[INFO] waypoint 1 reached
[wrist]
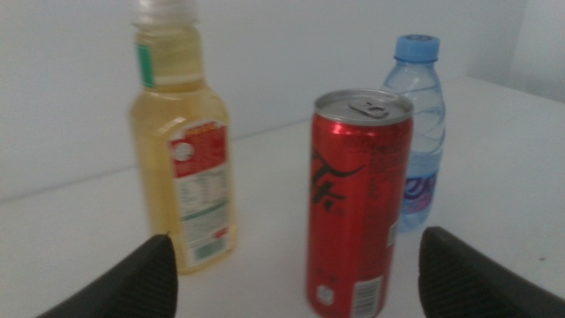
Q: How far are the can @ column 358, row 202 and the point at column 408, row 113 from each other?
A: approx. 0.054 m
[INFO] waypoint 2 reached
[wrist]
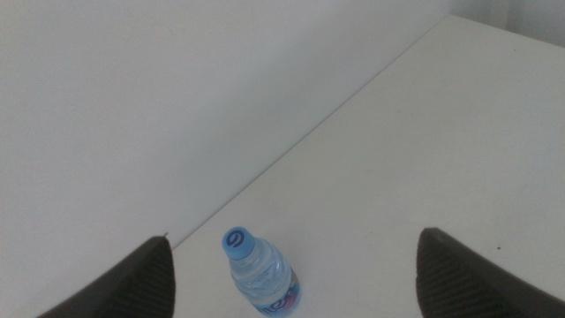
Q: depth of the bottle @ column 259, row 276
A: approx. 0.436 m
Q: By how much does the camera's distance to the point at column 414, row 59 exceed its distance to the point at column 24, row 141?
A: approx. 0.328 m
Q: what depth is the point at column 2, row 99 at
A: approx. 0.385 m
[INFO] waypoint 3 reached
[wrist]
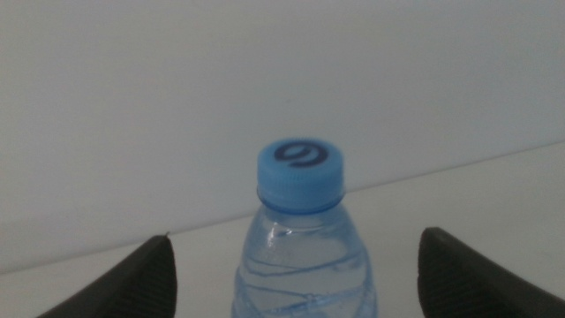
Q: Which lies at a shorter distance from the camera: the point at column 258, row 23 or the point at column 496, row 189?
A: the point at column 258, row 23
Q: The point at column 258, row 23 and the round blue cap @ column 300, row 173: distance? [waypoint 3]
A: approx. 0.149 m
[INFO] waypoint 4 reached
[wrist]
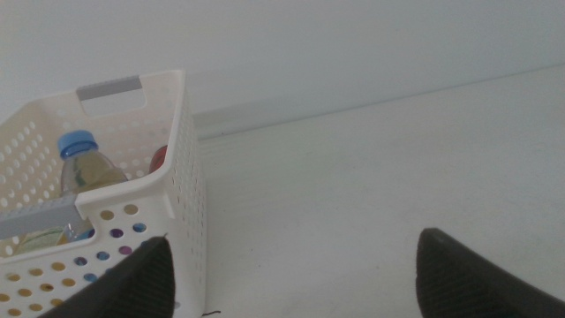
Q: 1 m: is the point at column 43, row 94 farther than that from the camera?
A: no
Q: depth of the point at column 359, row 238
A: approx. 0.387 m
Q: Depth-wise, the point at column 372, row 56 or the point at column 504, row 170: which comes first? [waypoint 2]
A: the point at column 504, row 170
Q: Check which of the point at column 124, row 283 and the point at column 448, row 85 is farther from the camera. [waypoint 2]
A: the point at column 448, row 85
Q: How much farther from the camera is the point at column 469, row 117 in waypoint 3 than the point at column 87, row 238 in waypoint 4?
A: 0.171 m
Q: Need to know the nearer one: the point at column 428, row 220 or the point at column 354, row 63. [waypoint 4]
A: the point at column 428, row 220
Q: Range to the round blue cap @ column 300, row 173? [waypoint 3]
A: approx. 0.390 m
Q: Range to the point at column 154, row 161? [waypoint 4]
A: approx. 0.430 m
